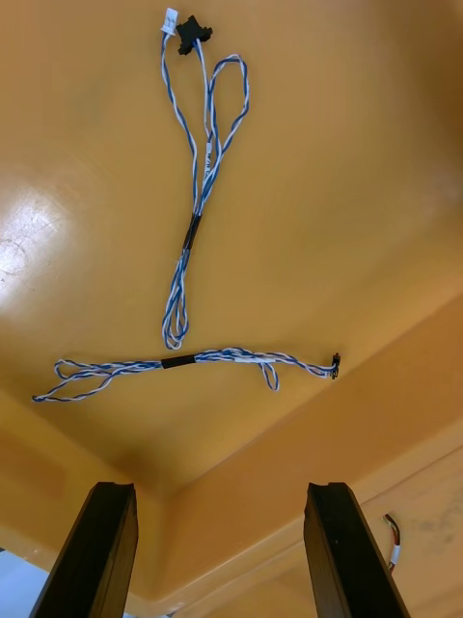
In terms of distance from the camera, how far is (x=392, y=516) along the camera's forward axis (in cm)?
29.5

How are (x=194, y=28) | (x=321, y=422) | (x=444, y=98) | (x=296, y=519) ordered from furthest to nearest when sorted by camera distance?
(x=321, y=422) → (x=296, y=519) → (x=444, y=98) → (x=194, y=28)

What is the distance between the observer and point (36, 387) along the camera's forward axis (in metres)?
0.228

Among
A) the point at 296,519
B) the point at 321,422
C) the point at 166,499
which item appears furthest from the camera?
the point at 166,499

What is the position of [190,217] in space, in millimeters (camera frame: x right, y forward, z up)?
(-16, 190, 45)

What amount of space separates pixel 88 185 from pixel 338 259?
132mm

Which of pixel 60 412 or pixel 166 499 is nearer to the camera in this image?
pixel 60 412

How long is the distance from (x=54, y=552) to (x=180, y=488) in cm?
9.5

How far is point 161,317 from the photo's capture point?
0.696 ft

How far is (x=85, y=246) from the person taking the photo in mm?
194

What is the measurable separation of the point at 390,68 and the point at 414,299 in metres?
0.118

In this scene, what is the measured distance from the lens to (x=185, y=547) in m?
0.235

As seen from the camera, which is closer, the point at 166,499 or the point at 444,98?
the point at 444,98

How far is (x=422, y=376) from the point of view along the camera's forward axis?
0.661ft

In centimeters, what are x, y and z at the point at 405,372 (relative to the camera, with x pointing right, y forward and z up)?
(10.1, 21.0, -3.5)

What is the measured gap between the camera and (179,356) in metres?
0.223

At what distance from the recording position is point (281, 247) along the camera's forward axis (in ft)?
0.653

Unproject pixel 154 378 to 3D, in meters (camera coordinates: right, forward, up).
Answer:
(-0.041, 0.230, -0.042)

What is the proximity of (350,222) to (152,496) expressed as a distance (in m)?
0.227

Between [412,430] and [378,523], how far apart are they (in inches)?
6.27

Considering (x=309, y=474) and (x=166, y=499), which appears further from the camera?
(x=166, y=499)

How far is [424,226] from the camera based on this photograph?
0.199 m

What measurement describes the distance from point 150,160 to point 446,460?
20.1 cm
